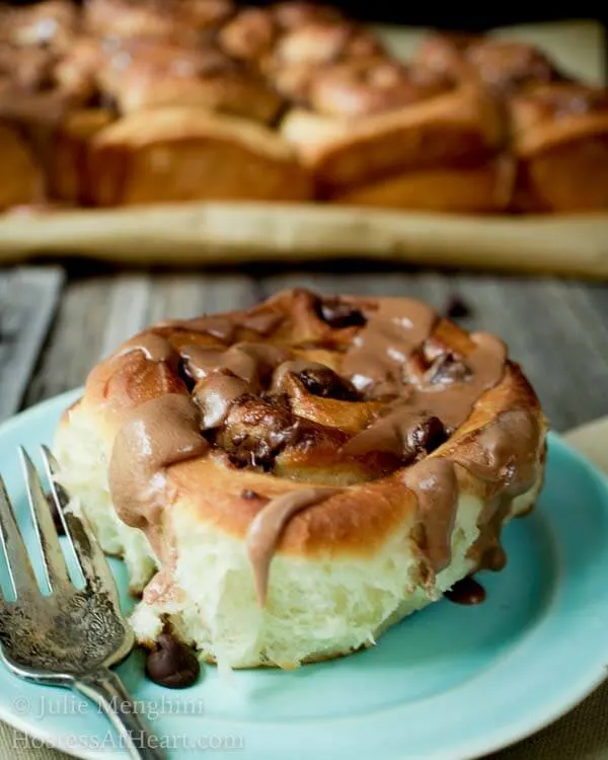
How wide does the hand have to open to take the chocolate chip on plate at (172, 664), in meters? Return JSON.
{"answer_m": 0.010}

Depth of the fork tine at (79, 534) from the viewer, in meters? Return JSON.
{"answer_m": 0.304}

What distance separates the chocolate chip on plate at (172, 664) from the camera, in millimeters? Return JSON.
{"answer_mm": 279}

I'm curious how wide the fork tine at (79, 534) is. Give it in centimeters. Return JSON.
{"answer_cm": 0.4}

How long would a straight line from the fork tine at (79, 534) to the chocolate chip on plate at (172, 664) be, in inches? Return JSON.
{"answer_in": 1.5}

